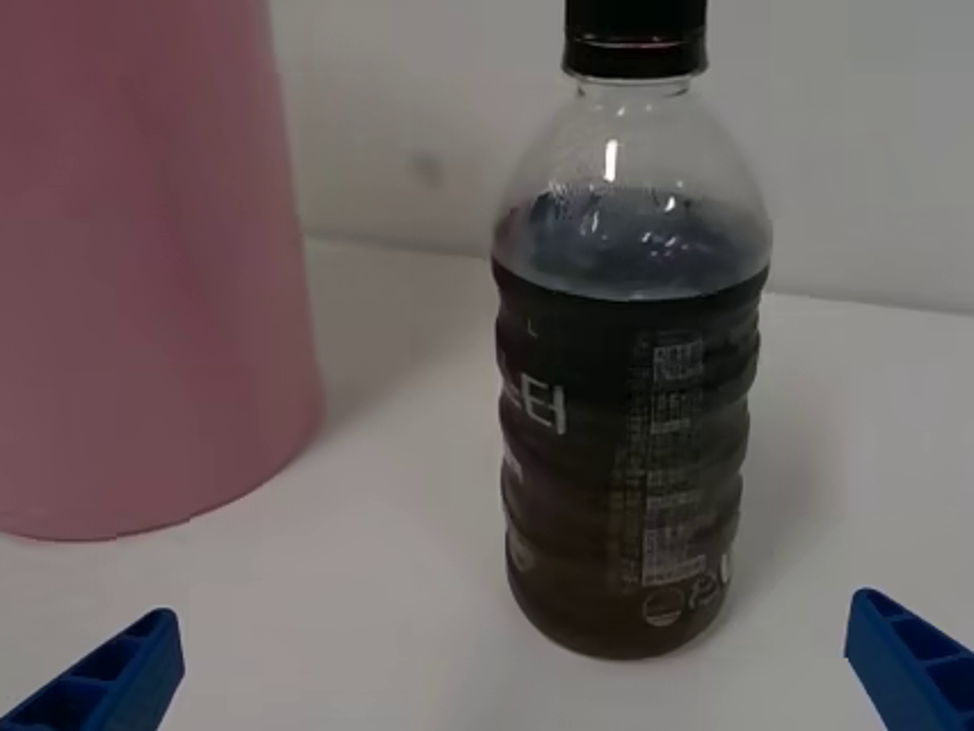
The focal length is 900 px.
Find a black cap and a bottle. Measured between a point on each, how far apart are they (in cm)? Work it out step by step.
Black cap: at (616, 17), depth ≈ 18.4 cm
Bottle: at (632, 270), depth ≈ 19.8 cm
Gap across the image ≈ 5.1 cm
Depth gap = 19.8 − 18.4 = 1.4 cm
Distance = √(gap across the image² + depth gap²) = √(5.1² + 1.4²) = 5.3 cm
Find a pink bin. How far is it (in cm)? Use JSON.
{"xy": [140, 286], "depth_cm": 28.0}
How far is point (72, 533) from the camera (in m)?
0.31
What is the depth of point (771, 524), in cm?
31.4
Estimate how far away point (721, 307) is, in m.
0.20
